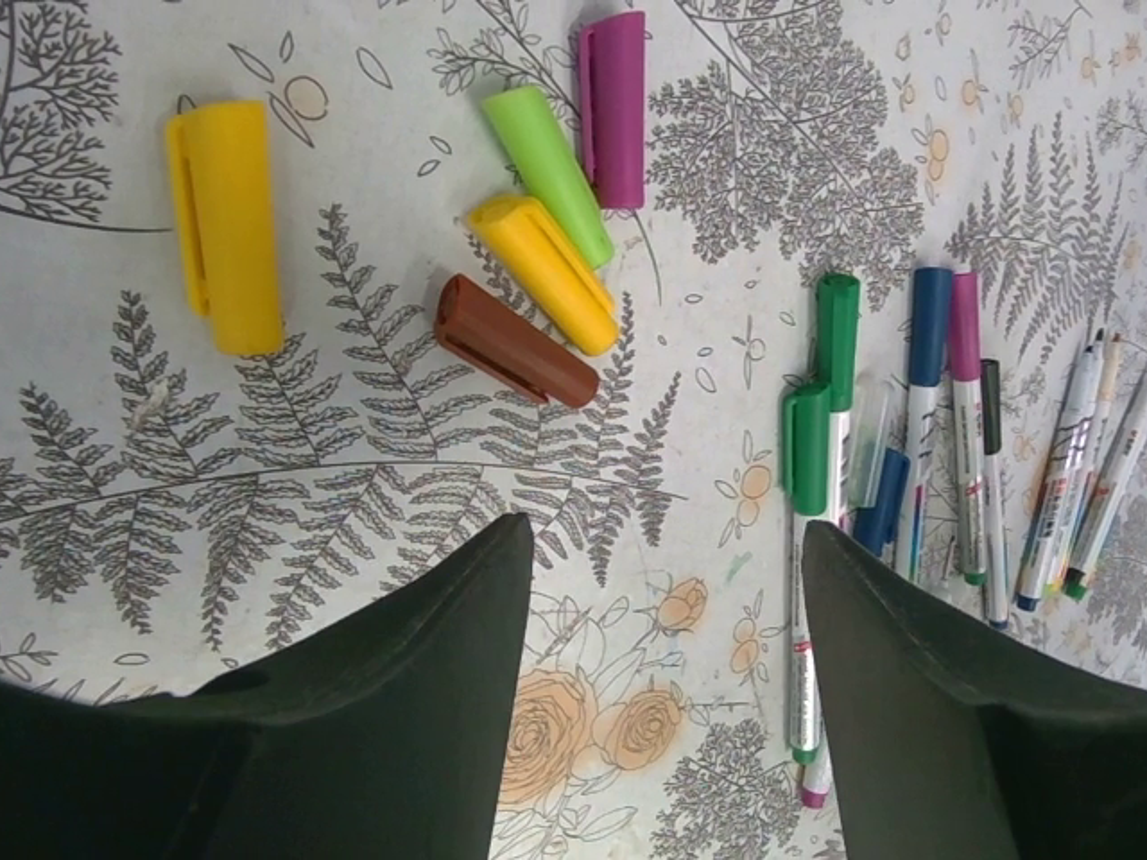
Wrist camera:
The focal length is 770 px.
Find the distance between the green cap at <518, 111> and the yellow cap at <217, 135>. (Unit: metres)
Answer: 0.055
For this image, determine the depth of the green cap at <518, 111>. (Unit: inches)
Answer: 6.1
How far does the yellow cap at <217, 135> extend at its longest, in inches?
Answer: 1.6
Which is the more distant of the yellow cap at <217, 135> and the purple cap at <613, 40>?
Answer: purple cap
